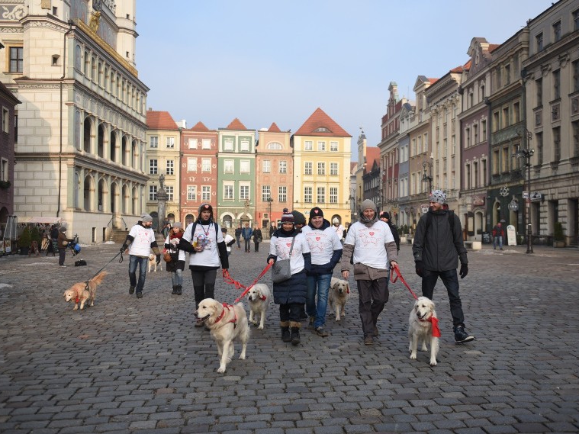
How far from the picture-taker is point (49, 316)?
1036cm

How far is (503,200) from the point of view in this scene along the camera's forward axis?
42750 millimetres

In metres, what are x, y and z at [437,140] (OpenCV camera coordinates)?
(15.03, -7.74, 58.53)

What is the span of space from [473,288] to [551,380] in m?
8.35

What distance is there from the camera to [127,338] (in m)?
8.35

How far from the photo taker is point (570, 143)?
111 ft

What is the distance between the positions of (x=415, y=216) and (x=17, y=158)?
129ft

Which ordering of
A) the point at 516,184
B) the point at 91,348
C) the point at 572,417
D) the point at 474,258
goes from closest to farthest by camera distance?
the point at 572,417
the point at 91,348
the point at 474,258
the point at 516,184

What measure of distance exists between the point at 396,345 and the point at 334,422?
3172 millimetres

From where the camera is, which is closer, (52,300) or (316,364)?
(316,364)

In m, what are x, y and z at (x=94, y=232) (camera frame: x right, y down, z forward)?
(-16.85, 1.32, 50.49)

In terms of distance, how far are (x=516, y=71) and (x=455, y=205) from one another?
15.3m

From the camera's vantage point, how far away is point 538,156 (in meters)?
38.1

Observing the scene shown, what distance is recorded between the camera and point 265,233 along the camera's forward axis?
72.7 m

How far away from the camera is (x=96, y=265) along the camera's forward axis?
77.9ft

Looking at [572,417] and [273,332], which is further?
[273,332]

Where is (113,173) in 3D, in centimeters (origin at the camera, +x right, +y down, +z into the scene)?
(-1665, -411, 5527)

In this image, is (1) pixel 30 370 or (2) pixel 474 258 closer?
(1) pixel 30 370

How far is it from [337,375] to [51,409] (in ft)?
9.17

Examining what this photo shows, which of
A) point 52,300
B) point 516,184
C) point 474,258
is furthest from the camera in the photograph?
point 516,184

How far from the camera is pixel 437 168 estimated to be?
58.3 meters

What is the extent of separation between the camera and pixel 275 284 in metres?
7.90

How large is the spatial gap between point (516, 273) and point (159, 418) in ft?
51.1
